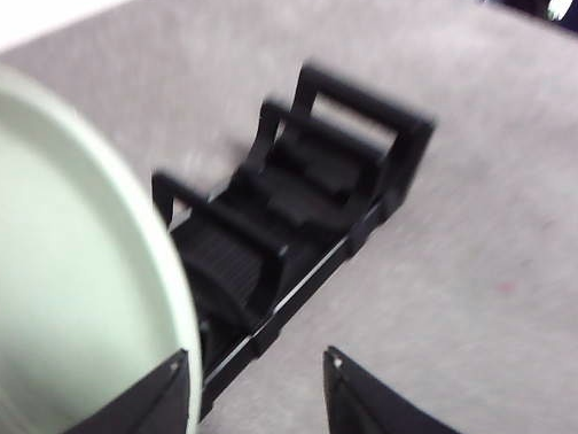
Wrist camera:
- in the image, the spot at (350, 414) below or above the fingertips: below
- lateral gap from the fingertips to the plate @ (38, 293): 10 cm to the left
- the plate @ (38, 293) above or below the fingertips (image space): above
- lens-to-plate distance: 24 cm
